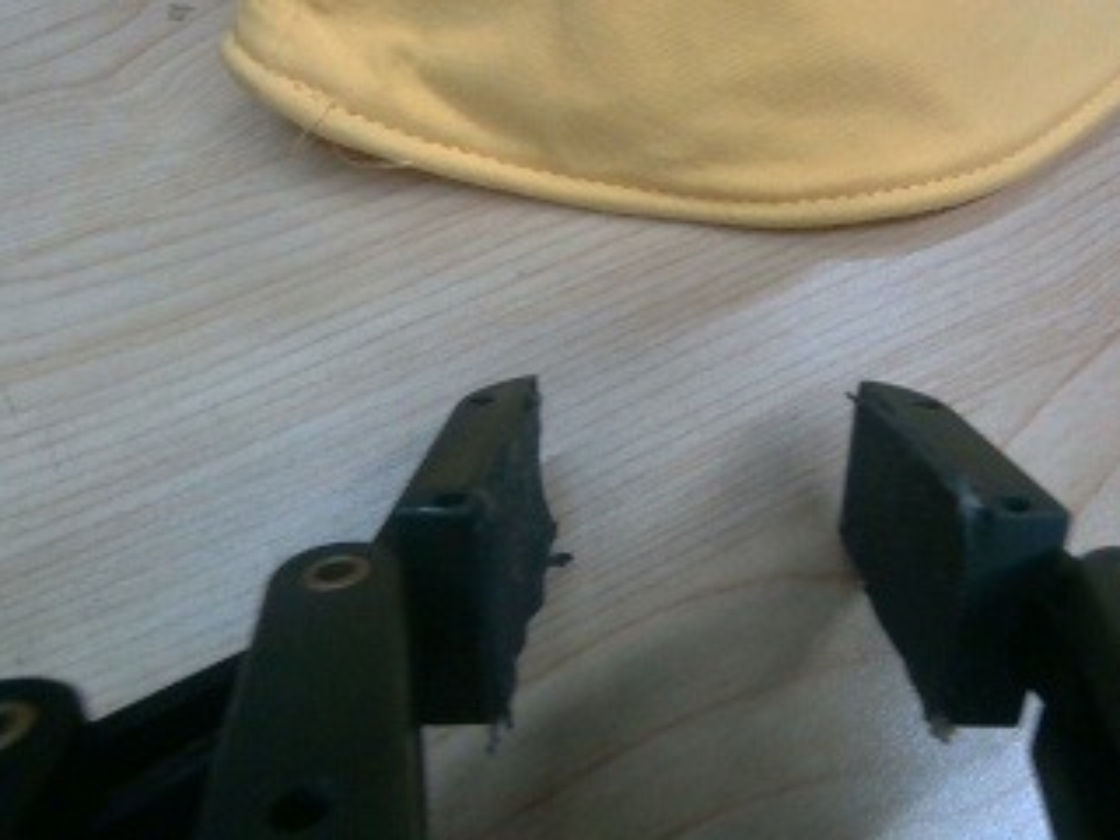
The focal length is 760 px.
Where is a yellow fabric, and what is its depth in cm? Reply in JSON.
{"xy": [733, 113], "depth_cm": 11.7}
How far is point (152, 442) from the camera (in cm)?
11.4
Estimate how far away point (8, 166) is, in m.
0.133
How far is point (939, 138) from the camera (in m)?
0.122
